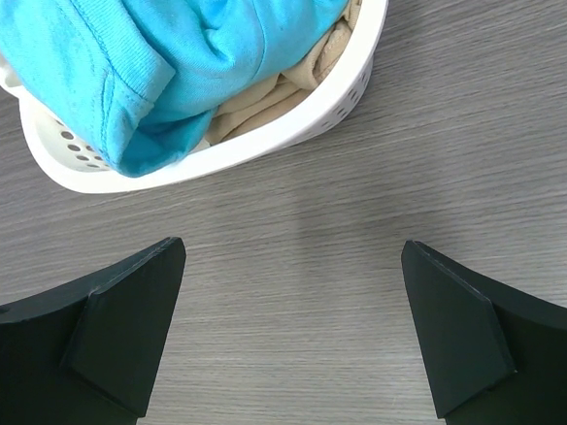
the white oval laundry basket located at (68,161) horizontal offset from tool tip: Left by 142 millimeters.
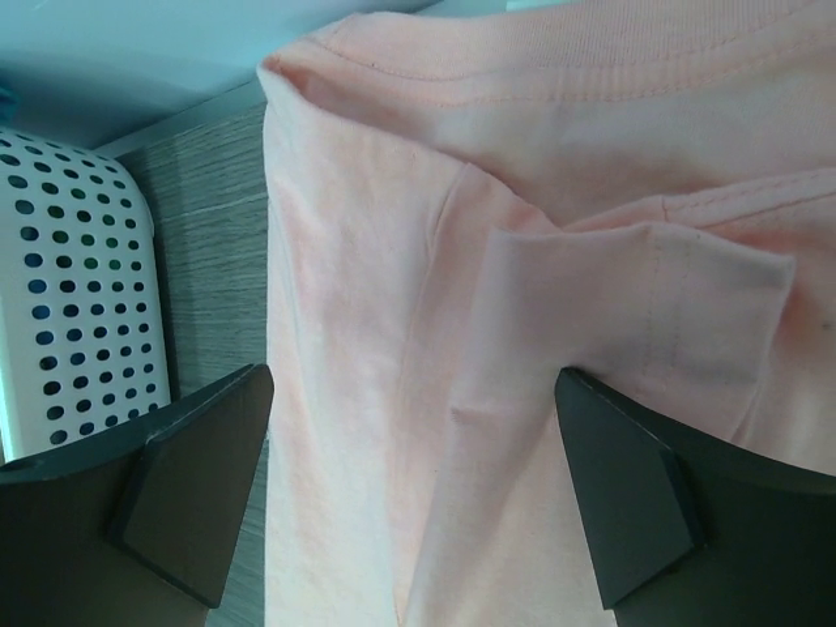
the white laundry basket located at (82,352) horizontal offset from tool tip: Left by 156 millimeters.
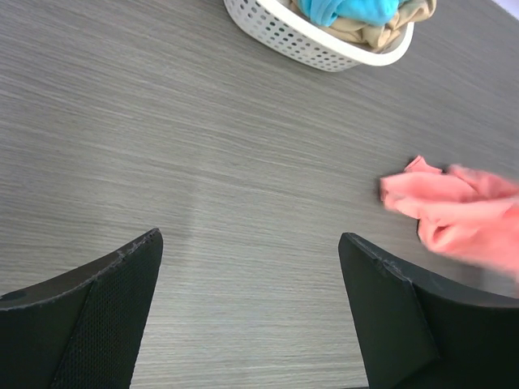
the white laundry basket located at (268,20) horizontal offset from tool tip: Right by 13 millimeters.
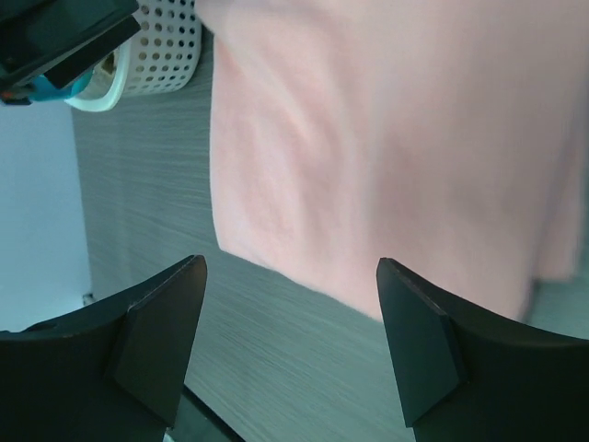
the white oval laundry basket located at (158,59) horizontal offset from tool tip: Left by 113 millimeters.
